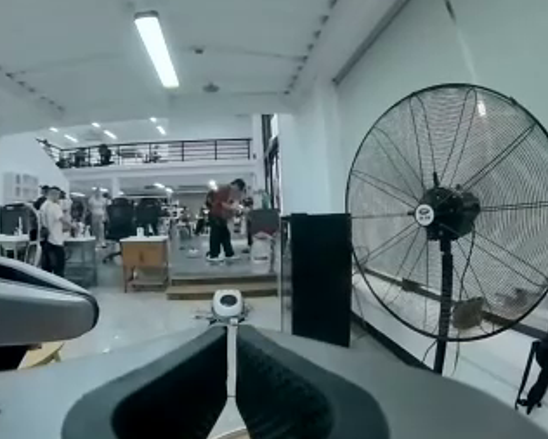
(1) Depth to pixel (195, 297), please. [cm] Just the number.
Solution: 316.8
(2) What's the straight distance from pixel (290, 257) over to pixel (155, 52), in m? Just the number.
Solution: 2.087
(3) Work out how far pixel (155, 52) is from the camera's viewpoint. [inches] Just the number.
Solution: 75.7
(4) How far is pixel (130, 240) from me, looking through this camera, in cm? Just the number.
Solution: 341.4
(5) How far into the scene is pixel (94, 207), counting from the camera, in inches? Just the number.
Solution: 152.8
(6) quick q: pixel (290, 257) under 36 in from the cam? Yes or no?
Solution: no
